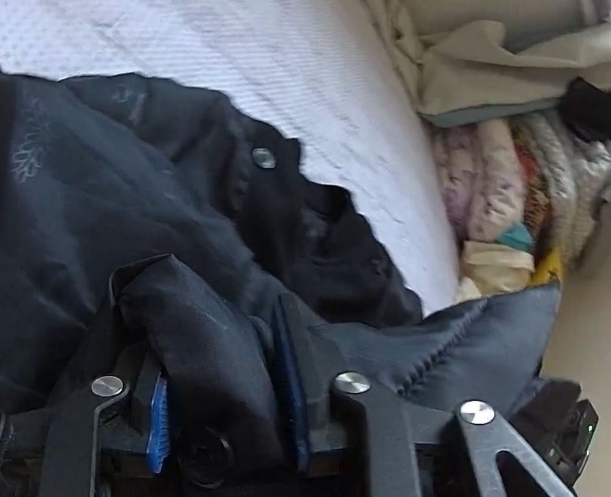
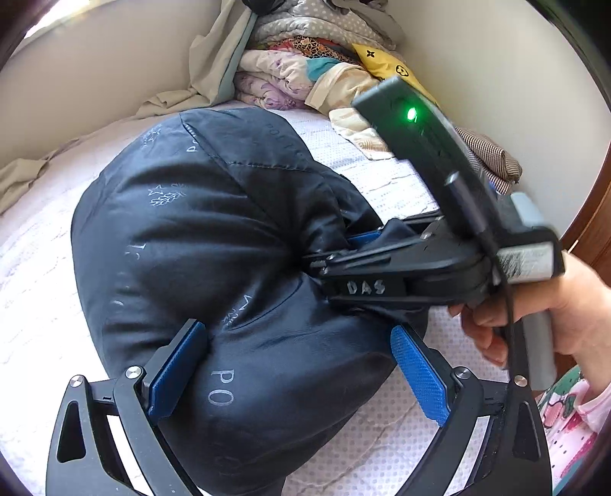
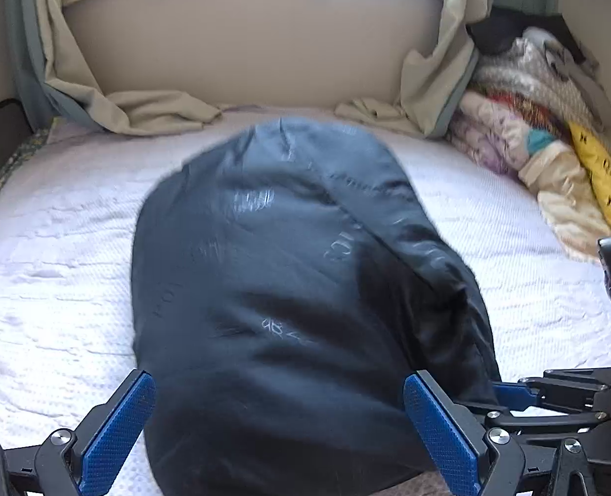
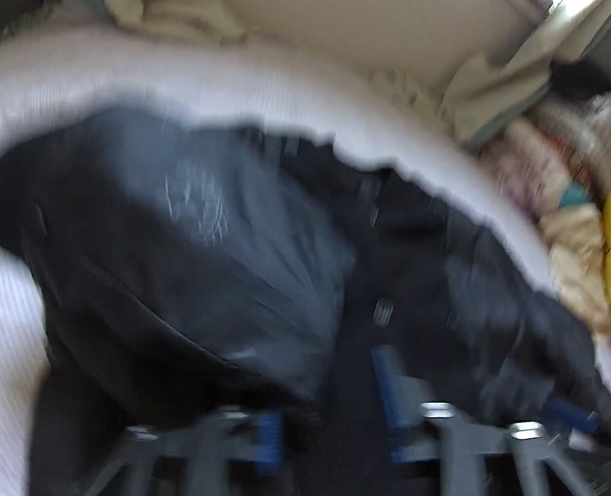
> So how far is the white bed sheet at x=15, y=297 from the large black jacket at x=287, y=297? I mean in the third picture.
385 mm
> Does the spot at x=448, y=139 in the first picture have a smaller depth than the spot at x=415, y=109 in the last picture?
Nope
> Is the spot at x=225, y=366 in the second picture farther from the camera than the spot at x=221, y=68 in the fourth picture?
Nope
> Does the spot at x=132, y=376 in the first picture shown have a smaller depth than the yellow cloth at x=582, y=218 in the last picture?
Yep
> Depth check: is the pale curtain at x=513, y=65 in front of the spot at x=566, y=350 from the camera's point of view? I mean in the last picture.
Nope
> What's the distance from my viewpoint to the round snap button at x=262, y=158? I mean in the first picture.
273 mm
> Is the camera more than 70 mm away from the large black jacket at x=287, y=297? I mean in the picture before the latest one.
Yep
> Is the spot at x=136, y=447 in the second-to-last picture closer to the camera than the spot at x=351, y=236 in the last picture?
Yep
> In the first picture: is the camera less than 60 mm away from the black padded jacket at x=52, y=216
Nope
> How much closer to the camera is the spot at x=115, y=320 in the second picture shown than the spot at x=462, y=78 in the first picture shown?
733 mm
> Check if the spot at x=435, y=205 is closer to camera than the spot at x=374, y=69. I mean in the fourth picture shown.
Yep
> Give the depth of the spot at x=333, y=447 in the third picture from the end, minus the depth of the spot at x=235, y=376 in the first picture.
47 mm
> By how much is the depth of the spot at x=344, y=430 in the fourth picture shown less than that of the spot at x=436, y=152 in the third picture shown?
578 mm
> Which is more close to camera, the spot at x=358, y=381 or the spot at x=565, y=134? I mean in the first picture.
The spot at x=358, y=381
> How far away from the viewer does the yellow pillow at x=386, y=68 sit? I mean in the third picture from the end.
462 mm
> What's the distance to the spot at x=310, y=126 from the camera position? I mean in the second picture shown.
489 mm
